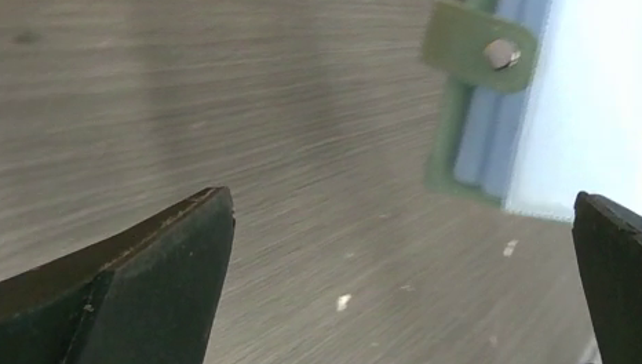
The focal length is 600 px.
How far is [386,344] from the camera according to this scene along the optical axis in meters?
0.37

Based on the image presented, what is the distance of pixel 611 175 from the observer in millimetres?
179

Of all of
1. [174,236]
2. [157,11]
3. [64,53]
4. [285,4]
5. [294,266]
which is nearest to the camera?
[174,236]

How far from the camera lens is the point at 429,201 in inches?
16.98

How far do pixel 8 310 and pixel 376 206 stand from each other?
311 millimetres

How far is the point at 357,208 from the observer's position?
0.37 m

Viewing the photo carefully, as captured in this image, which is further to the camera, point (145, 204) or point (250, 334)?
point (250, 334)

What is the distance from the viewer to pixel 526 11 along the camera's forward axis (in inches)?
6.60

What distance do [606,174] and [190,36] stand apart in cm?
20.2

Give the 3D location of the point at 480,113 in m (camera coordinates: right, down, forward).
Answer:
(0.050, -0.021, 0.181)

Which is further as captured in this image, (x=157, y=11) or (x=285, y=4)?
(x=285, y=4)

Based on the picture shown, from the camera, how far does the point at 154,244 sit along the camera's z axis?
0.368 feet

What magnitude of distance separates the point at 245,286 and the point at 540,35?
188 millimetres

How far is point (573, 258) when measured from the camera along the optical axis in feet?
2.08

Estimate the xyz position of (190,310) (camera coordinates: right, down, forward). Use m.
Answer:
(-0.026, 0.026, 0.129)

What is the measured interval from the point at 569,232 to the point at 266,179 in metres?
0.45

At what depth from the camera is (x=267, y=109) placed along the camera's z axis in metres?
0.32

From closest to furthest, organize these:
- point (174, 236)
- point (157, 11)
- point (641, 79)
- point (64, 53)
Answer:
point (174, 236) < point (641, 79) < point (64, 53) < point (157, 11)

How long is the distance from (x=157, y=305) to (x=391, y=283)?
28.4 centimetres

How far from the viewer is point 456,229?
455mm

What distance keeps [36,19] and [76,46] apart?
0.02 m

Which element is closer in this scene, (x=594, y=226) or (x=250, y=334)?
(x=594, y=226)

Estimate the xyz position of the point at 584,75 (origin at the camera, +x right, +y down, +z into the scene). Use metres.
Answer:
(0.080, -0.032, 0.169)
